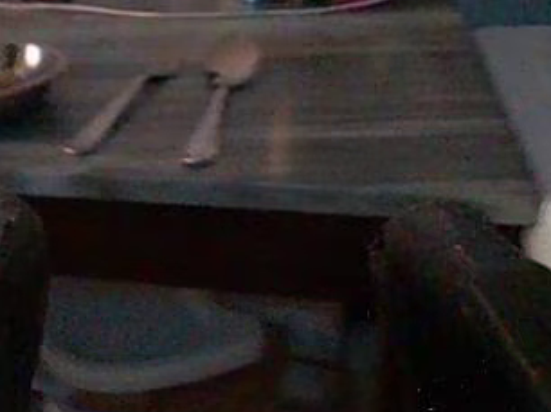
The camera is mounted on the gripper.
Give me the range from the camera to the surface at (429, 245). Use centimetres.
9.0 centimetres.
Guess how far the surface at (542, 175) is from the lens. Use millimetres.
The depth is 382 millimetres.
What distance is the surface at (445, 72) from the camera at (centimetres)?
It's 52.0 centimetres away.
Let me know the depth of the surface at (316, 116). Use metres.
Somewhere near 0.452 metres.
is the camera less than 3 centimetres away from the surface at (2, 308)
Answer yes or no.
no
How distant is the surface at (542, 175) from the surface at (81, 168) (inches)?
Looks like 9.2 inches.
